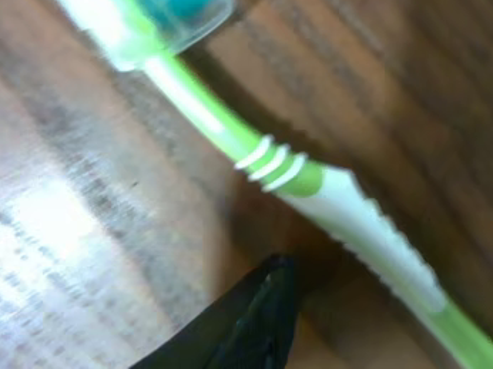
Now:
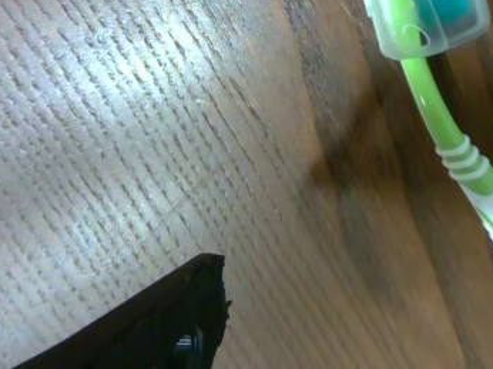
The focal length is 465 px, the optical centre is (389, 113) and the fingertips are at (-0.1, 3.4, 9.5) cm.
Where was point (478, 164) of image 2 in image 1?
[288, 162]
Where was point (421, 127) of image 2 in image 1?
[214, 148]
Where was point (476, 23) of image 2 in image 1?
[225, 5]
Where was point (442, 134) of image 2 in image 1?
[234, 140]
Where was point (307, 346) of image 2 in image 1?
out of view
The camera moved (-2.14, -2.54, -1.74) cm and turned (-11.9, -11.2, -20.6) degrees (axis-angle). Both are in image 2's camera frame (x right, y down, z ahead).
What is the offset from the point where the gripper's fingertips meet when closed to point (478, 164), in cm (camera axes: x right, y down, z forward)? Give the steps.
Same point in image 1: (288, 162)
Lens distortion: small
Corrected for the turn = (288, 162) rotated by (11.9, 11.2, 20.6) degrees = (385, 45)
Disparity in y = 45 - 164 = -119 px
Pixels from centre = 45 - 113 = -68 px
Depth = (focal length × move down - pixels from centre × move ahead) / disparity = (465 × (-2.54) - (-68) × (-1.74)) / (-119) = (-1181.1 - 118.32) / (-119) = -1299.42 / (-119) = 10.9 cm
Right of the camera = (x - centre x) × depth / focal length = (478 - 389) × 10.9 / 465 = 2.1 cm
Down from the camera = (y - centre y) × depth / focal length = (164 - 113) × 10.9 / 465 = 1.2 cm
From the fingertips = (right, down, depth) - fingertips = (2.1, 1.2, 10.9) - (-0.1, 3.4, 9.5) = (2.2, -2.2, 1.4) cm
Between the fingers? no
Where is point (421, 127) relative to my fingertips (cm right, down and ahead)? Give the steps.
Same point in image 1: (214, 148)
Lens distortion: small
Corrected for the turn = (214, 148) rotated by (11.9, 11.2, 20.6) degrees = (324, 7)
Disparity in y = 7 - 127 = -120 px
Pixels from centre = 7 - 113 = -106 px
Depth = (focal length × move down - pixels from centre × move ahead) / disparity = (465 × (-2.54) - (-106) × (-1.74)) / (-120) = (-1181.1 - 184.44) / (-120) = -1365.54 / (-120) = 11.4 cm
Right of the camera = (x - centre x) × depth / focal length = (421 - 389) × 11.4 / 465 = 0.8 cm
Down from the camera = (y - centre y) × depth / focal length = (127 - 113) × 11.4 / 465 = 0.3 cm
From the fingertips = (right, down, depth) - fingertips = (0.8, 0.3, 11.4) - (-0.1, 3.4, 9.5) = (0.9, -3.1, 1.9) cm
Between the fingers? no
